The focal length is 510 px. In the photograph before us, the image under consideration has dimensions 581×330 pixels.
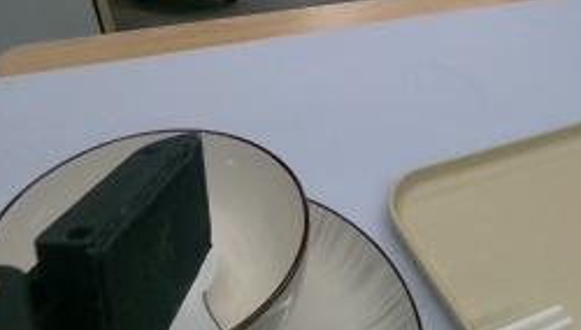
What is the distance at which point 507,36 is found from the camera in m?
0.46

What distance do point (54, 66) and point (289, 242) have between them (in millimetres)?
337

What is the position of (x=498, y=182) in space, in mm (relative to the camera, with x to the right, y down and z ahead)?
(131, 11, 305)

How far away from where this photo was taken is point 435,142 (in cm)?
34.0

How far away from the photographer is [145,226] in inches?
3.01

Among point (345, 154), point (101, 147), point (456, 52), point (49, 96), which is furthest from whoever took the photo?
point (456, 52)

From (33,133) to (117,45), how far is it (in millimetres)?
153

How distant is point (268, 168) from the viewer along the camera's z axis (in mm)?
225

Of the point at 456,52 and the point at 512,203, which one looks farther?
the point at 456,52

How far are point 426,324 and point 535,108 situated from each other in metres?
0.21

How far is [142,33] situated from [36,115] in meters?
0.16

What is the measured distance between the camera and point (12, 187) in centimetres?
31.8

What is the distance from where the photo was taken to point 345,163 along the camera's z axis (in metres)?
0.33

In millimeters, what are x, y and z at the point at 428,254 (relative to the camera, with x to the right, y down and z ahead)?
(74, 48, 265)

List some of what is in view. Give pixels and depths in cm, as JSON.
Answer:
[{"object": "bowl", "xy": [256, 201], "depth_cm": 23.2}, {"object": "tray", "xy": [558, 210], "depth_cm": 28.6}, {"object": "plate", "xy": [361, 305], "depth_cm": 23.2}]

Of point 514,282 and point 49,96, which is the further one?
point 49,96

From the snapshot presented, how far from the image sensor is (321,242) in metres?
0.25

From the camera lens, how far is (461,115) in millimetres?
362
